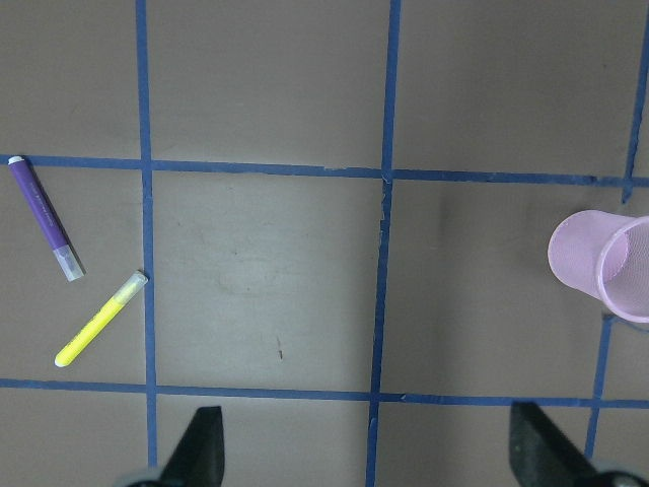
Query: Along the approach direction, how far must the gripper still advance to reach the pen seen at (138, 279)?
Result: ~0.320 m.
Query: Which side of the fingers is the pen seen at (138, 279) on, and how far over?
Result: 0.208 m left.
